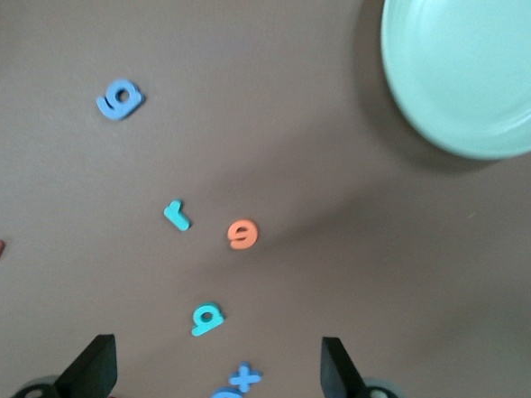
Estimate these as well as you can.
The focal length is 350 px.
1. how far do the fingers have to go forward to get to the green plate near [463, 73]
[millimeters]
139 millimeters.
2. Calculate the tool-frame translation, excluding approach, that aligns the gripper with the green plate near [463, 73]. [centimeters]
Right: 19.2 centimeters, then up: 16.4 centimeters.
